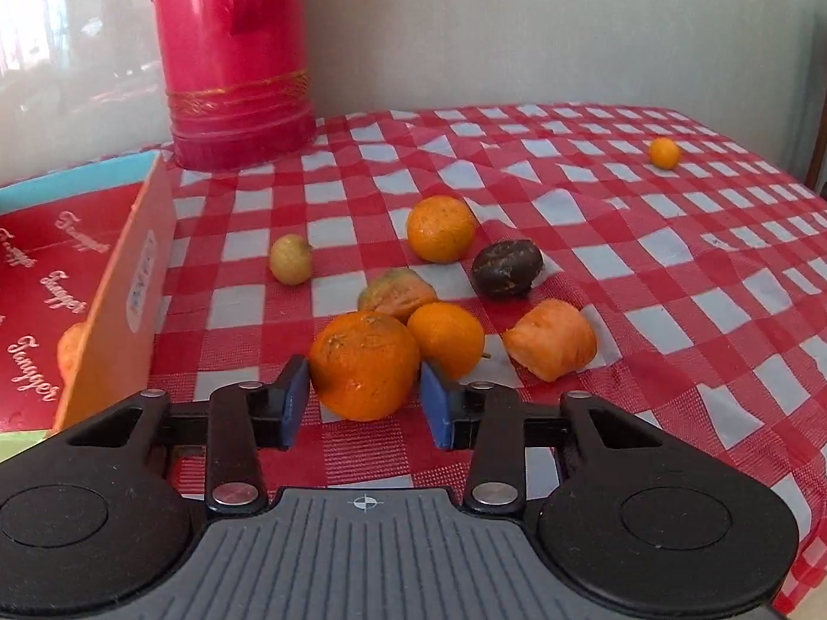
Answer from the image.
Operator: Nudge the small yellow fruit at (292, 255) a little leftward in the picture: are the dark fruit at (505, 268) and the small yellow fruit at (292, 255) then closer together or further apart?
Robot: further apart
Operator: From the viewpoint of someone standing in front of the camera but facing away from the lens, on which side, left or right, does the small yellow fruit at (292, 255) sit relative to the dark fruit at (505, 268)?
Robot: left
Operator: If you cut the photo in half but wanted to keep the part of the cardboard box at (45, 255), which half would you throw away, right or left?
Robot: right
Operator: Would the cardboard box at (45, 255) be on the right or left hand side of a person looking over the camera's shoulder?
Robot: left
